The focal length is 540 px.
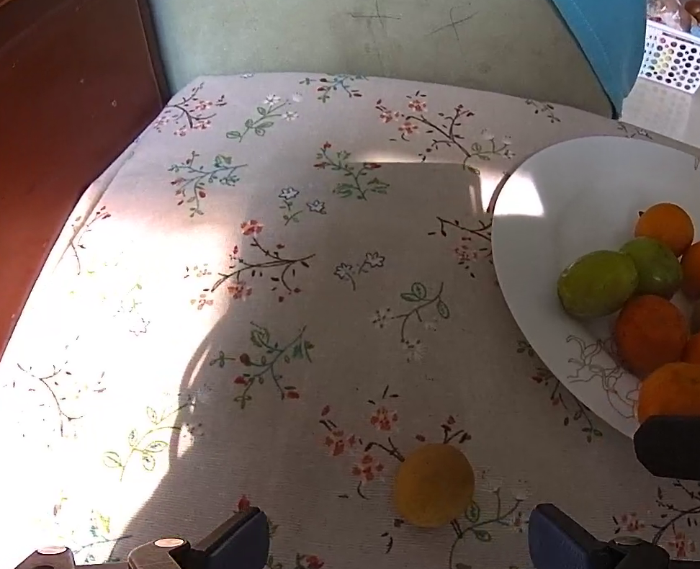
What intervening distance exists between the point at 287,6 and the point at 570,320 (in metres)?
0.260

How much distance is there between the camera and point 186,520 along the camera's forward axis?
0.178 m

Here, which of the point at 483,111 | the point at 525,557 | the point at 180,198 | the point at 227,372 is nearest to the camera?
the point at 525,557

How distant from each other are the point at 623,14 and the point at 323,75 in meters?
0.194

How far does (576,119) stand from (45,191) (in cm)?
31.3

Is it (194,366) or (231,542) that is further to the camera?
(194,366)

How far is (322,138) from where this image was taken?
309mm

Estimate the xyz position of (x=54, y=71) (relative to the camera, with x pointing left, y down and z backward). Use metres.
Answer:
(0.158, -0.121, -0.242)

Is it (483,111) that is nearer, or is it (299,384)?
(299,384)

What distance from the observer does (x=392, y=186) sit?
0.280 metres

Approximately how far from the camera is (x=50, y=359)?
0.225m

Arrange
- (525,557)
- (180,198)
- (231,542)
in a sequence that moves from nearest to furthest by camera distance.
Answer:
(231,542) → (525,557) → (180,198)

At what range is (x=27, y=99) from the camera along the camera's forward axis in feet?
0.747

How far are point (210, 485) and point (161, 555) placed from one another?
101mm

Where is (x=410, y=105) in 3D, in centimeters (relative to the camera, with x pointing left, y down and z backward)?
(-3.5, -11.2, -31.9)

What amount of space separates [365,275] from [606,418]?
122 mm

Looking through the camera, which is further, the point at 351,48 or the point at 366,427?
the point at 351,48

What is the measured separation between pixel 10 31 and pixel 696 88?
1.309 meters

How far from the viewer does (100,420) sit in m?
0.205

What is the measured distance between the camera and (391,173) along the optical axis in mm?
286

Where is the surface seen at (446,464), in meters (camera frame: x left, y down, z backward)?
(-0.032, 0.059, -0.169)

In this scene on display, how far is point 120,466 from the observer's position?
0.192 metres

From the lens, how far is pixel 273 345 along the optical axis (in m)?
0.225
